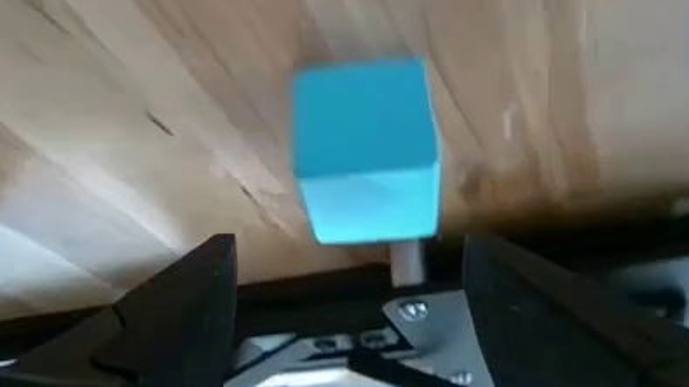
[request] Along the gripper's forward direction, how far do the fingertips have left to the teal cube?
[reply] approximately 0.9 cm
[request] Tell me whether the teal cube is above or below the gripper axis in the wrist view, and how far.
[reply] 1.8 cm up
[request] Need the left-right offset of the teal cube wrt the fingertips.
[reply] 0.1 cm to the right
